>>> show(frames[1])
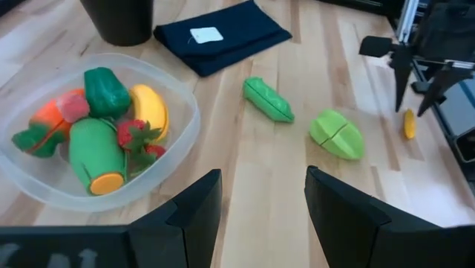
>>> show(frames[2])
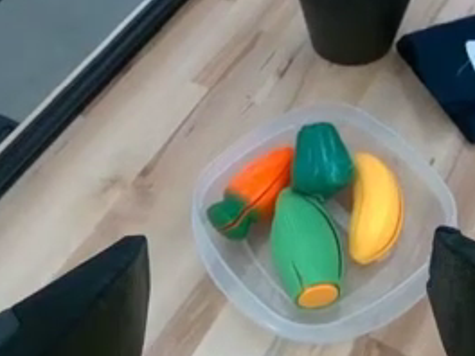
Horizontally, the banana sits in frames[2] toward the right.
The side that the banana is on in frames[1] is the left.
